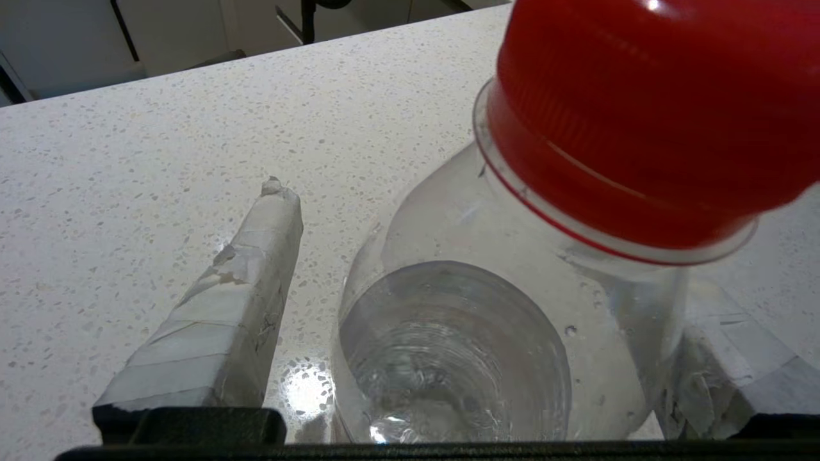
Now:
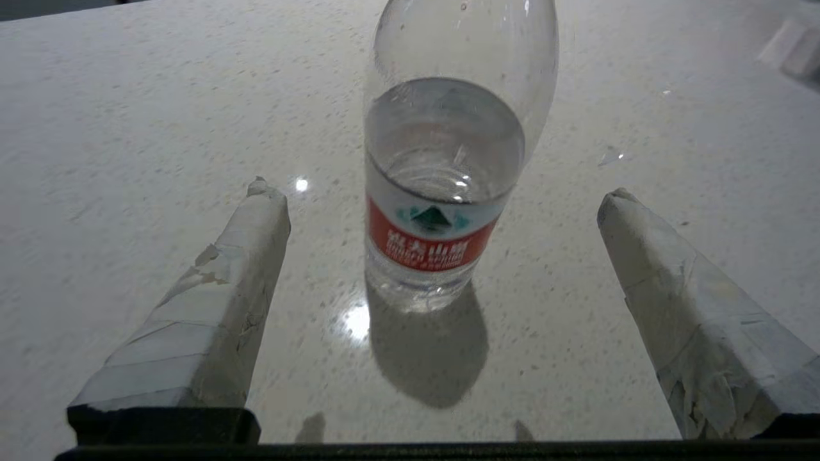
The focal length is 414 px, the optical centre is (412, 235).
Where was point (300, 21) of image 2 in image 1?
[196, 121]
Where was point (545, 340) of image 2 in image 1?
out of view
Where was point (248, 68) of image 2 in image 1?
[127, 194]
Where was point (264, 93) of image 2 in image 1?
[152, 228]
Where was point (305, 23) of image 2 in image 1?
[204, 123]
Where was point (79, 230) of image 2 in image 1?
out of view
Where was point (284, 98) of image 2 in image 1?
[180, 233]
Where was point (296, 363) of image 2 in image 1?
out of view
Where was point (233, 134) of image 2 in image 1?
[106, 299]
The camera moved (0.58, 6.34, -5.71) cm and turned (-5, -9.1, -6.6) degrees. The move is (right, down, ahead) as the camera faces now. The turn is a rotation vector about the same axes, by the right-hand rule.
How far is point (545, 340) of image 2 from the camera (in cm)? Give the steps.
Same point in image 1: out of view, so can't triangulate
Depth ≈ 21.7 cm
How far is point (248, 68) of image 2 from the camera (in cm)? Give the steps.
Same point in image 1: (127, 194)
Lens distortion: small
Without the rotation = (127, 194) rotated by (5, 9.1, 6.6) degrees = (219, 136)
Shift in y = 136 - 68 = 68 px
Pixels from centre = 136 - 235 = -99 px
Depth = (focal length * move down - pixels from centre * move ahead) / shift = (414 * 6.34 - (-99) * (-5.71)) / 68 = (2624.76 - 565.29) / 68 = 2059.47 / 68 = 30.3 cm
